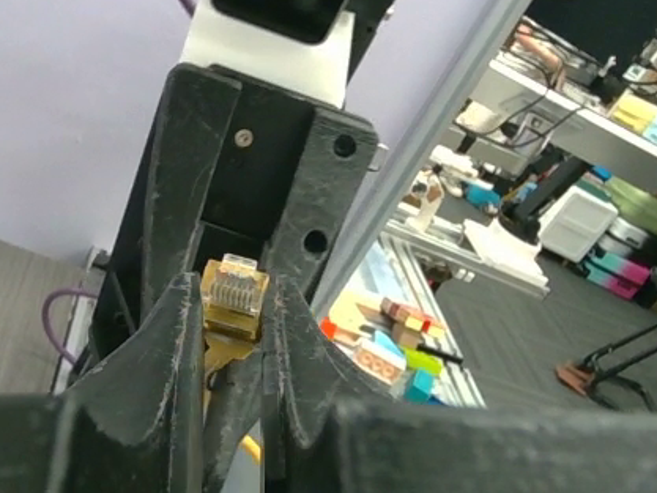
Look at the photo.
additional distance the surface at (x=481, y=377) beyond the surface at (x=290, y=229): 2753mm
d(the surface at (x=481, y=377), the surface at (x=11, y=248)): 2481mm
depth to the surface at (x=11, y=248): 756mm
